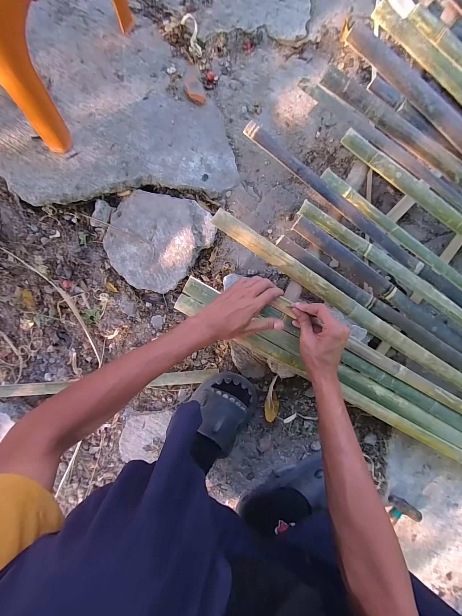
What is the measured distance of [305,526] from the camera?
52.3 centimetres

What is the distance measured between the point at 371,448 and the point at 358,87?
76.0 cm

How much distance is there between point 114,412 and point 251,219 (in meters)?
0.453

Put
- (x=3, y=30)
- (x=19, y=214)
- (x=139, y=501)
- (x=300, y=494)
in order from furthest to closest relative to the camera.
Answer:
(x=300, y=494)
(x=19, y=214)
(x=3, y=30)
(x=139, y=501)

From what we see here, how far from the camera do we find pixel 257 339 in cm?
50.8

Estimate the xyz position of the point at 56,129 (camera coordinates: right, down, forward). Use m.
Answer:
(-0.306, -0.313, 0.453)

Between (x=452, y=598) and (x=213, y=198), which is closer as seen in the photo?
(x=213, y=198)

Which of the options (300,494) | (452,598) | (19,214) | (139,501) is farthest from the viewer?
(452,598)

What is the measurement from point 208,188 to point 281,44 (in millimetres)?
338

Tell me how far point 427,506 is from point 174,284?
31.71 inches

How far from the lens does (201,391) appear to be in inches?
22.68

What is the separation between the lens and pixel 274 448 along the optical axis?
62.2 centimetres

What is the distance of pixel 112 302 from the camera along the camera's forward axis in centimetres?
56.7

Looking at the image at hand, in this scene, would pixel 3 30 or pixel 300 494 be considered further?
pixel 300 494

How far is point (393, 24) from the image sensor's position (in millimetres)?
459

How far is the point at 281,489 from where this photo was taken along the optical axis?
606 millimetres

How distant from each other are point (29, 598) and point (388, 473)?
722mm

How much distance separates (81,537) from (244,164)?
62.3 cm

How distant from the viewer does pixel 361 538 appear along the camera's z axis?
0.333 meters

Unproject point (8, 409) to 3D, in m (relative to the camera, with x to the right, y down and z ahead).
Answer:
(-0.515, 0.234, 0.597)

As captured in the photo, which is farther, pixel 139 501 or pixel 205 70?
pixel 205 70

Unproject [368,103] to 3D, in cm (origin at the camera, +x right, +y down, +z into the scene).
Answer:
(25.2, -37.3, 47.1)

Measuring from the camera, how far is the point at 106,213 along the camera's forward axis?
54.0 centimetres
